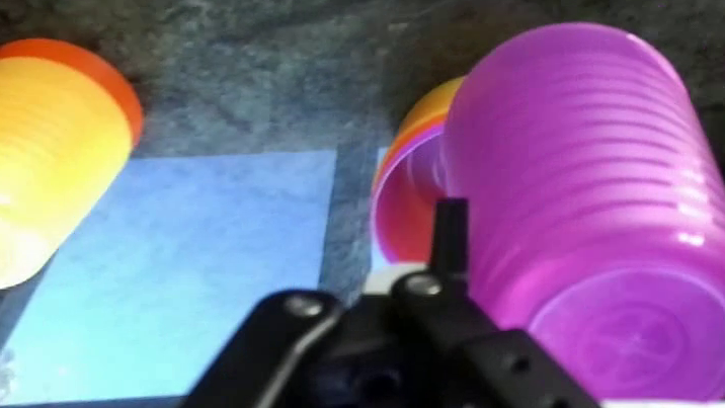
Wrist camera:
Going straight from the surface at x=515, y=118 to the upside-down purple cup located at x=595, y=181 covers 3.1 centimetres.
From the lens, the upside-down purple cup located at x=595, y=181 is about 14.5 centimetres away.
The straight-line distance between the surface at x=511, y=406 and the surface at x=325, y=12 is 29.0 centimetres.
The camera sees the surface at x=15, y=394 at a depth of 55.2 centimetres.
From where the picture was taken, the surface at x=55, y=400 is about 55.4 centimetres away.
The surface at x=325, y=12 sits 35.1 centimetres from the camera.
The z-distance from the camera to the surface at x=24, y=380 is 54.0 centimetres.
